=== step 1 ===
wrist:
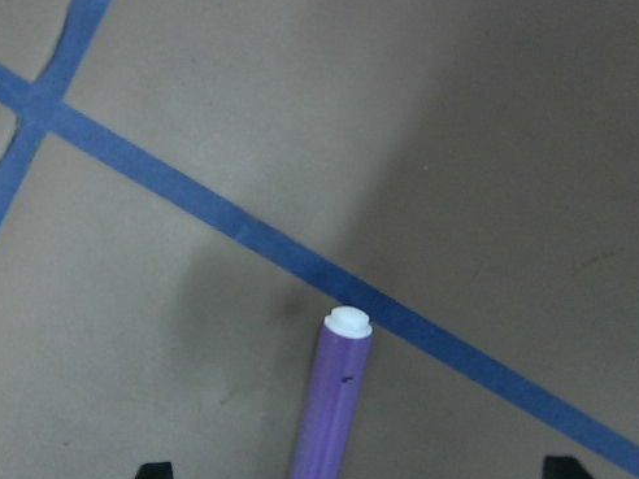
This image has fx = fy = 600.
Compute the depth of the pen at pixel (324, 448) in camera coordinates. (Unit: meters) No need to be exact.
0.19 m
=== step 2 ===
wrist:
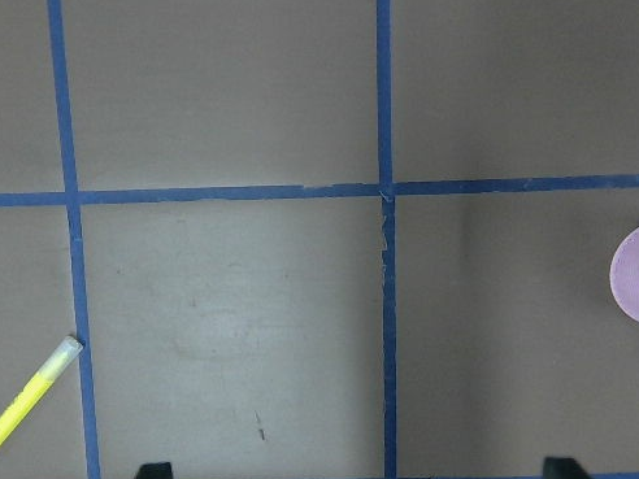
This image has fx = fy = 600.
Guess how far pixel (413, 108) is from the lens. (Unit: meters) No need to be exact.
0.45 m
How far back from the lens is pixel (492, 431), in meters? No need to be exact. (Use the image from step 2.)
0.48 m
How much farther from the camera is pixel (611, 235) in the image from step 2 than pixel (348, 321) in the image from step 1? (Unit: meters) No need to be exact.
0.27 m
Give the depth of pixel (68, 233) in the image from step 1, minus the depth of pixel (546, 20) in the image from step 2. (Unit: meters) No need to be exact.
-0.25 m
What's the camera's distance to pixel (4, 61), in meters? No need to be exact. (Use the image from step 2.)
0.45 m
